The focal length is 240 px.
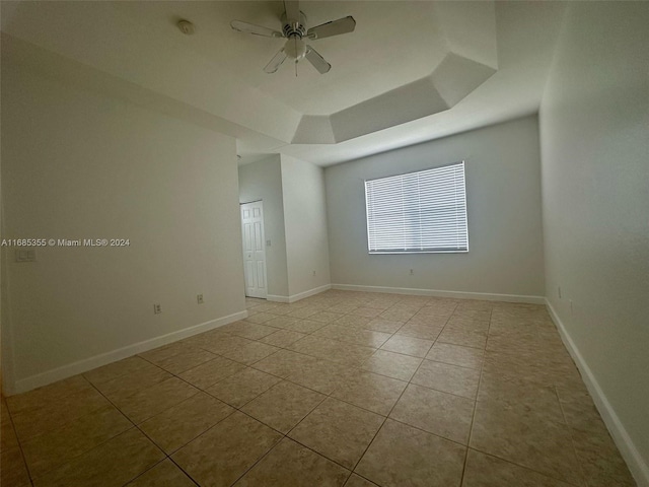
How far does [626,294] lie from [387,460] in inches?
58.8

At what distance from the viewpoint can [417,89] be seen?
3119 mm

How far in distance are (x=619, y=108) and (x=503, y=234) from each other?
3222 mm

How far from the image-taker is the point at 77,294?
2.40 m

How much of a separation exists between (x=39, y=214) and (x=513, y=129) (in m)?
6.12

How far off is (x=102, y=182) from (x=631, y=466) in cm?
447

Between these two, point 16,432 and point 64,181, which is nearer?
point 16,432

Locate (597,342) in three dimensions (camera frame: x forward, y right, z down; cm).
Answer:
(161, 183, 66)

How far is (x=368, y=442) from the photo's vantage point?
4.58 feet

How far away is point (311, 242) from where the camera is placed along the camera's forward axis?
5.49 meters

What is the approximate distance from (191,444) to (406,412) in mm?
1374

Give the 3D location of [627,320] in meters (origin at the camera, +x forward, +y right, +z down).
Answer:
(1.22, 1.54, 0.39)

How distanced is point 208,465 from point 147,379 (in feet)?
4.41

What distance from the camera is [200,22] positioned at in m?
2.02

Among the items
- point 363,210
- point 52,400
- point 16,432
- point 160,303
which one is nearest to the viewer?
point 16,432

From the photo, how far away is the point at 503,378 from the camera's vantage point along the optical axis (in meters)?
1.94

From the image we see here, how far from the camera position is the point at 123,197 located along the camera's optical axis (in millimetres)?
2727

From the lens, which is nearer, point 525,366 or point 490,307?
point 525,366

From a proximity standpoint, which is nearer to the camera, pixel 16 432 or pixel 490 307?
pixel 16 432

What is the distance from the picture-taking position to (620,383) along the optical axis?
131 centimetres

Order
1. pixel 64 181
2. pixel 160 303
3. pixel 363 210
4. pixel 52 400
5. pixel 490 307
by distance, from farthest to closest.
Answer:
1. pixel 363 210
2. pixel 490 307
3. pixel 160 303
4. pixel 64 181
5. pixel 52 400

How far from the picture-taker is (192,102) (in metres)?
2.84

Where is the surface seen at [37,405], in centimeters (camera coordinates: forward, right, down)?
(192, -229, 129)
